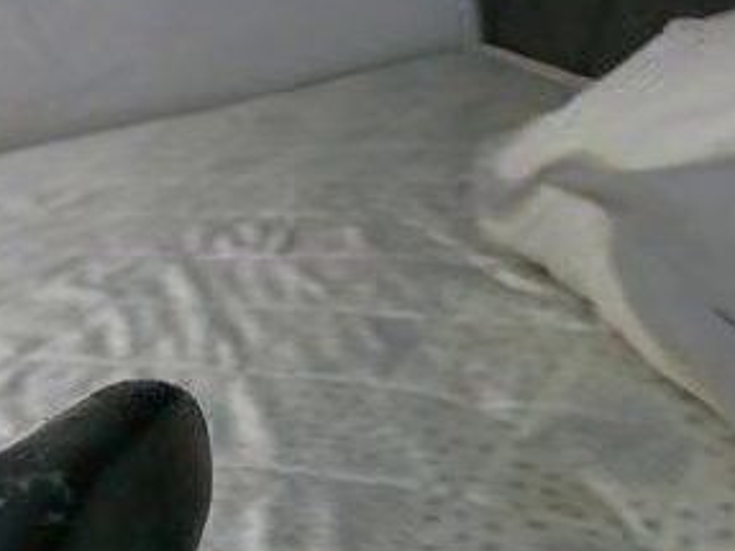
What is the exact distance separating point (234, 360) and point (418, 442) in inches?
6.95

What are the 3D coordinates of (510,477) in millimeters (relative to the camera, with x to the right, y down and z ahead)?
(71, 100, 505)

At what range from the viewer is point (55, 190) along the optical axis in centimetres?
112.3

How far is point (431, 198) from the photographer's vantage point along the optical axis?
0.906 meters

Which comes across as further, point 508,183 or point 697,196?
point 508,183

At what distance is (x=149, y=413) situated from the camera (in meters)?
0.093

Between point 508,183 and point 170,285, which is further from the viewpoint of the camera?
point 170,285

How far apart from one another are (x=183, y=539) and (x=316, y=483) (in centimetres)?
43.8

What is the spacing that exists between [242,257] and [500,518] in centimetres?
43.1

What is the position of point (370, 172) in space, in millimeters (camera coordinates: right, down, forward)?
(4, -94, 994)

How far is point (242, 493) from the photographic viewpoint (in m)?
0.533

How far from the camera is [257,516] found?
51.0 cm

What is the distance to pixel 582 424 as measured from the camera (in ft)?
1.773

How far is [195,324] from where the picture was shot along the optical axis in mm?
744

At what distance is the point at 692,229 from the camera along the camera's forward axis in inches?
19.57

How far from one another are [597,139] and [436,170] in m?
0.372

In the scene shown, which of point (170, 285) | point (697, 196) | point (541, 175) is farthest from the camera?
point (170, 285)

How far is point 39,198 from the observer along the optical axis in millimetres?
1115

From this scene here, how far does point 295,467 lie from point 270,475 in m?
0.014

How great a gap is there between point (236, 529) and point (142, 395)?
42.5 cm

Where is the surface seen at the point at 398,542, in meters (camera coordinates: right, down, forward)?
(0.014, 0.123, 0.473)

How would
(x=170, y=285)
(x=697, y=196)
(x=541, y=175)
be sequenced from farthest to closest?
(x=170, y=285) → (x=541, y=175) → (x=697, y=196)
